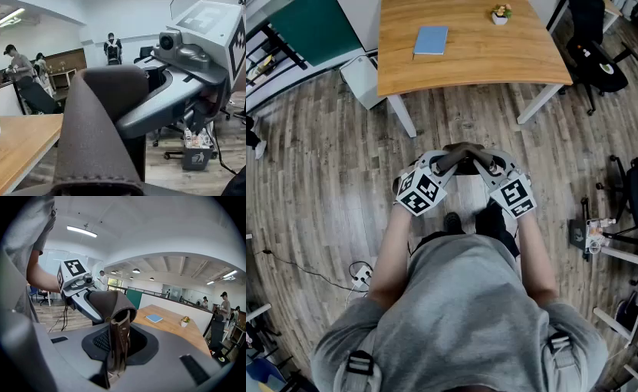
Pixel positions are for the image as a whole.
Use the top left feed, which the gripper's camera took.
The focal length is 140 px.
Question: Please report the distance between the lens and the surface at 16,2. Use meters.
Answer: 1.53

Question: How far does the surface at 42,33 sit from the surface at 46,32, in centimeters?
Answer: 17

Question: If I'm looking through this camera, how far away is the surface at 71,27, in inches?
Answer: 178

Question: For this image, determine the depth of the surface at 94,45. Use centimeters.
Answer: 462

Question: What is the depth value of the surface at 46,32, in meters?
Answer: 4.56

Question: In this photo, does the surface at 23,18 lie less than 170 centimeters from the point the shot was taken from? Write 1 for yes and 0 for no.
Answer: 0

